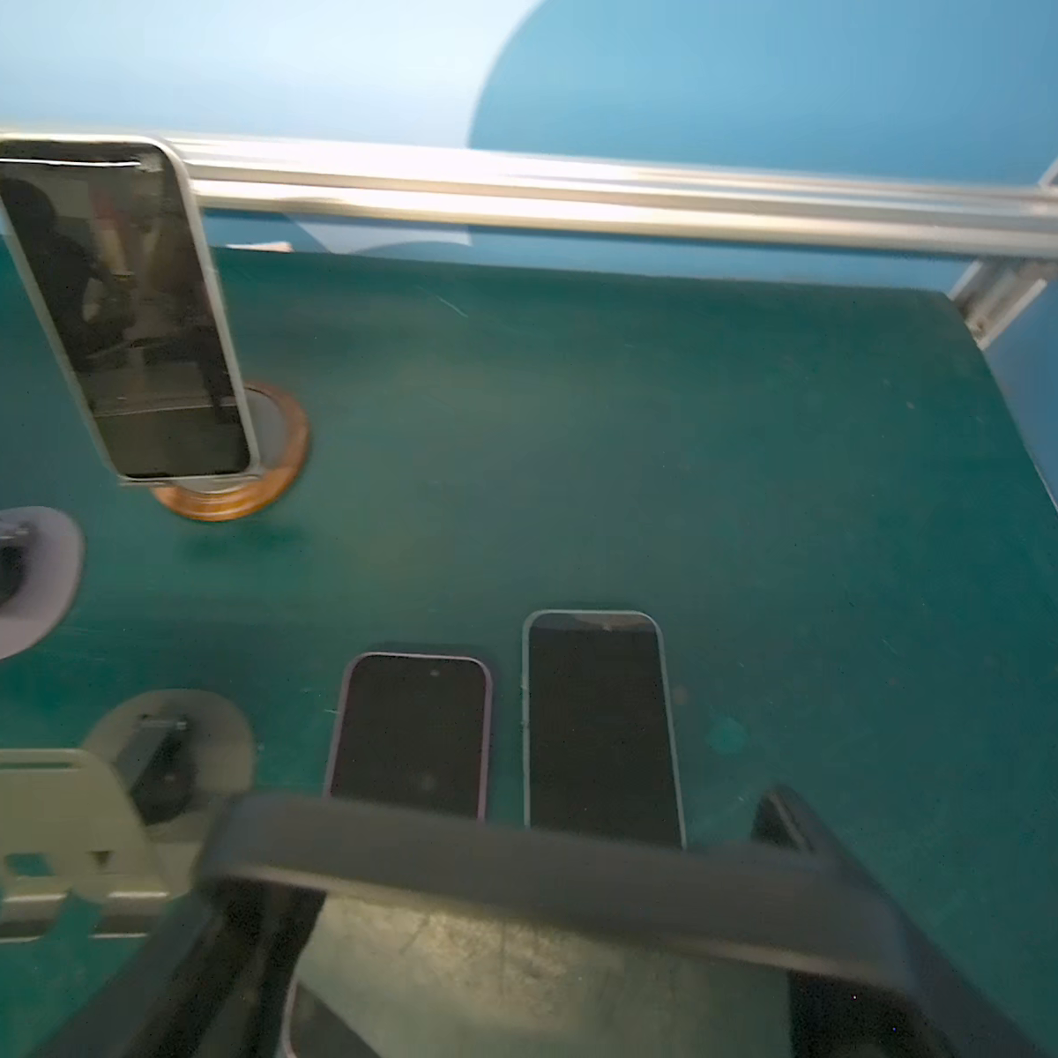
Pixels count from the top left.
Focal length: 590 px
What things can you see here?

I can see several phones, some phone stands, a green table surface, a metal rail, a blue backdrop and part of a dark gripper.

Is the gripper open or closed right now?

The gripper looks open, with a wide gap between its dark side pieces.

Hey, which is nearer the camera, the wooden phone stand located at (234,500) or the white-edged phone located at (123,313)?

The white-edged phone

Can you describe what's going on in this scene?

A green work surface is seen from above, with phones lying on it and another propped upright on a stand with a round, wood-coloured base. Empty stands sit along the left side, and a dark gripper reaches in from the bottom. Behind the table are a shiny metal rail and a blue and pale blue backdrop.

